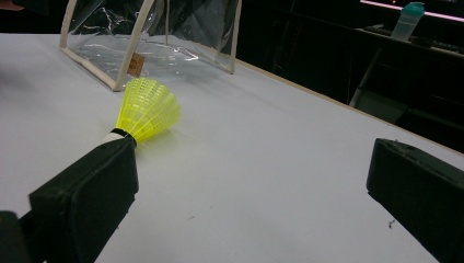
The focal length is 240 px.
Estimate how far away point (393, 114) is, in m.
1.415
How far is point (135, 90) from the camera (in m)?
0.232
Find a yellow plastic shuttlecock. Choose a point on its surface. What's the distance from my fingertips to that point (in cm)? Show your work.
Where the fingertips would meet: pixel (250, 145), depth ~ 11.2 cm
Yellow plastic shuttlecock: pixel (150, 107), depth ~ 22.6 cm
Ahead = object depth - fingertip depth = 22.6 - 11.2 = 11.4 cm
Right of the fingertips ~ -8.6 cm
Down from the fingertips ~ -2.9 cm
Total distance = sqrt(ahead**2 + right**2 + down**2) = sqrt(11.4**2 + (-8.6)**2 + (-2.9)**2) = 14.6 cm
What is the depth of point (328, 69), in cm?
172.2
